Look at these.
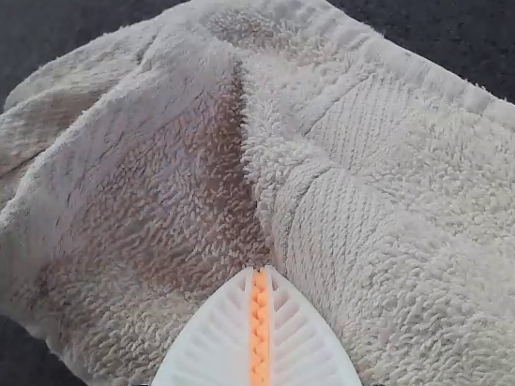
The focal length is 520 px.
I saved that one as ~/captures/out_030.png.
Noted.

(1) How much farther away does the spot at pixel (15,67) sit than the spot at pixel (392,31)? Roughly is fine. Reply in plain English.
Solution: With the spot at pixel (392,31) set to zero depth, the spot at pixel (15,67) sits at 9 cm.
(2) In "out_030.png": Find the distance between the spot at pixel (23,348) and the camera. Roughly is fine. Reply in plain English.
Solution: By my estimate, the spot at pixel (23,348) is 17 cm from the camera.
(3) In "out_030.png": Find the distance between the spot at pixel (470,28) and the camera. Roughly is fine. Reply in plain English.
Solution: The camera's distance to the spot at pixel (470,28) comes out to 14 cm.
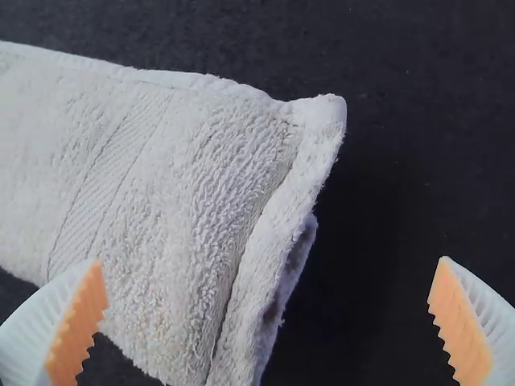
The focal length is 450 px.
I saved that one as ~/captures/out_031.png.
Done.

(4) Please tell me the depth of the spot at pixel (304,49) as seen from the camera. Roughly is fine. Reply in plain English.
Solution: The estimated depth of the spot at pixel (304,49) from the camera is 17 cm.
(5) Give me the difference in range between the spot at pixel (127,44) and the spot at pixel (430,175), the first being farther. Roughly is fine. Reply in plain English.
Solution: From the camera, the spot at pixel (127,44) is more distant than the spot at pixel (430,175) by 4 cm.
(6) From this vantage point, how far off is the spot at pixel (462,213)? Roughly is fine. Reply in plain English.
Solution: The spot at pixel (462,213) lies at roughly 15 cm from the camera.
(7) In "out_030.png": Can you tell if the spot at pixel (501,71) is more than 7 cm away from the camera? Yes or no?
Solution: yes
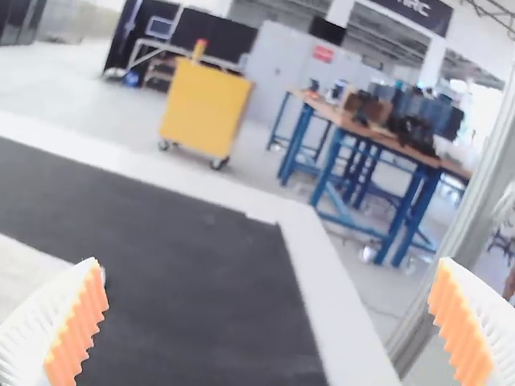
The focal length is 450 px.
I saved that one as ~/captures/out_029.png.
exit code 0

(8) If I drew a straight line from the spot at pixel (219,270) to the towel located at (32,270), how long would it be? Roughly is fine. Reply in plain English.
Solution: The spot at pixel (219,270) and the towel located at (32,270) sit about 30 cm from each other.
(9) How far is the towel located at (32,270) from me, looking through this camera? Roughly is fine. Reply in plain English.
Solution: In camera coordinates, the towel located at (32,270) has a depth of 47 cm.
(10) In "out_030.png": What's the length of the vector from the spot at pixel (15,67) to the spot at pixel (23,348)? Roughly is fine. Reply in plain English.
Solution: The straight-line distance between the spot at pixel (15,67) and the spot at pixel (23,348) is 16 cm.
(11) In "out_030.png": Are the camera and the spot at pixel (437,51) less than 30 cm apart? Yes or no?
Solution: yes
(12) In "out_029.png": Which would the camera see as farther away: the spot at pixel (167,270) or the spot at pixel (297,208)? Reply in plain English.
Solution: Looking at the spot at pixel (167,270) and the spot at pixel (297,208), the one further back is the spot at pixel (297,208).
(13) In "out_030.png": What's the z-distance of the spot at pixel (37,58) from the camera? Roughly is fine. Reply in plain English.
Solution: Along the camera's viewing axis, the spot at pixel (37,58) is 24 cm out.
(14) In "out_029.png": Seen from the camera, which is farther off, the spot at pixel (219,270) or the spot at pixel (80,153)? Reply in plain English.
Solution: Of the spot at pixel (219,270) and the spot at pixel (80,153), the one with the larger depth is the spot at pixel (80,153).
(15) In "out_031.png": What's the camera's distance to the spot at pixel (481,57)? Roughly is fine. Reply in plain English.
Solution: The distance from the camera to the spot at pixel (481,57) is 15 cm.
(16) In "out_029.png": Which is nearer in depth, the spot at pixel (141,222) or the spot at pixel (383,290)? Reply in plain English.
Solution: Of the spot at pixel (141,222) and the spot at pixel (383,290), the lower depth value goes to the spot at pixel (141,222).
